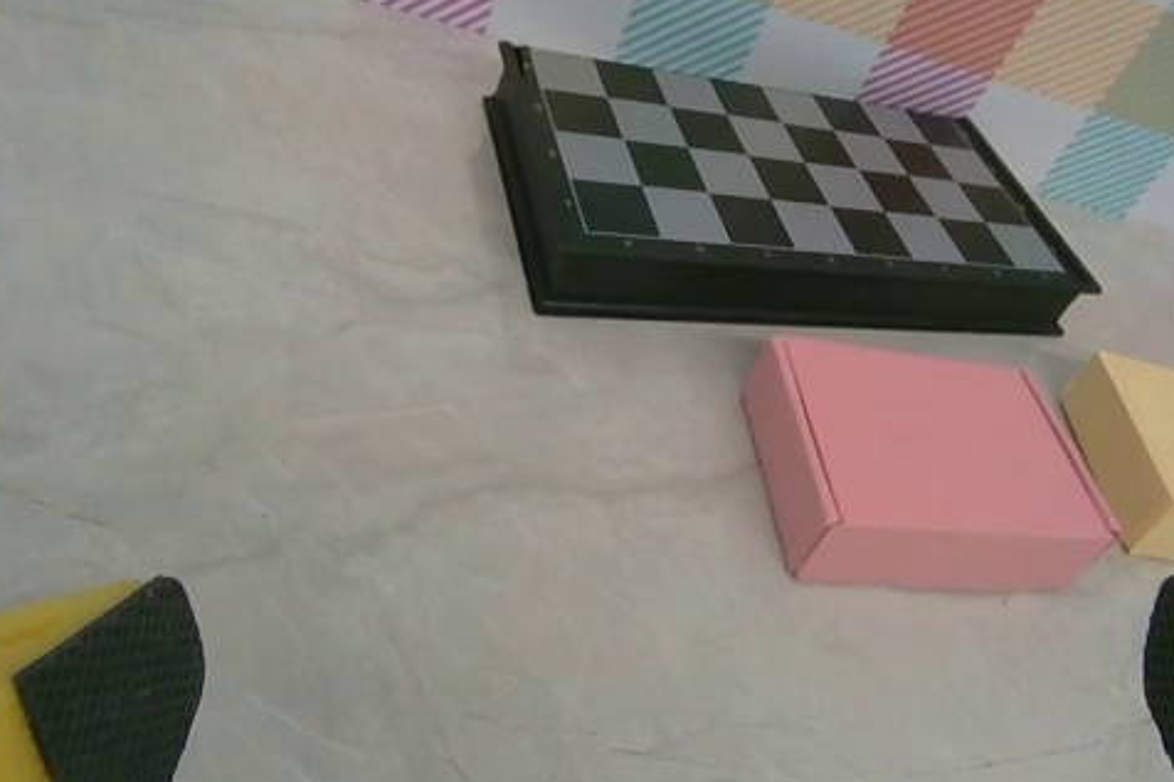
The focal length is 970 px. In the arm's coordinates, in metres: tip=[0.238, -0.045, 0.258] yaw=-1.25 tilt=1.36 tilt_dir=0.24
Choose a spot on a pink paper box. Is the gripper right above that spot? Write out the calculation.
Pink paper box: at (926, 472)
Spot straight below the gripper: below the image
Gap right in the image ≈ 0.196 m
Gap up in the image ≈ 0.222 m
Image right, in the arm's axes = (cos(yaw), sin(yaw)) = (cos(-1.25), sin(-1.25)) = (0.315, -0.949)
Image up, in the arm's axes = (-sin(yaw), cos(yaw)) = (0.949, 0.315)
Move = gap right * image right + gap up * image up = 0.196 * (0.315, -0.949) + 0.222 * (0.949, 0.315) = (0.272, -0.116) m
Target = tip + move = (0.238, -0.045) + (0.272, -0.116) = (0.510, -0.161) m
Length of the move = sqrt(0.272^2 + (-0.116)^2) = 0.296 m
Lined up (within 0.02 m)? 0.296 >= 0.02, so no
